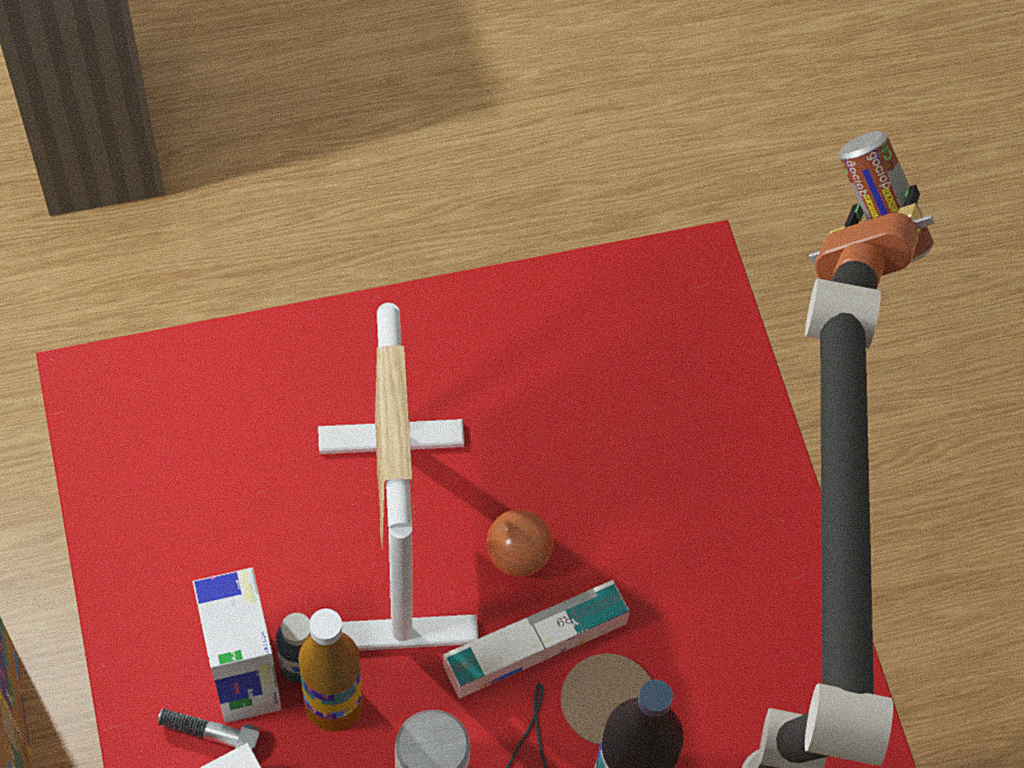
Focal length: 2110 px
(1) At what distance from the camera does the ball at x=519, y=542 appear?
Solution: Seen from the camera, the ball at x=519, y=542 lies at a depth of 2.22 meters.
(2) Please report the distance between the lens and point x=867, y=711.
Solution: Looking through the camera, point x=867, y=711 is about 1.66 meters away.
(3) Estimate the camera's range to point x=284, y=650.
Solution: The distance between the camera and point x=284, y=650 comes out to 2.15 meters.
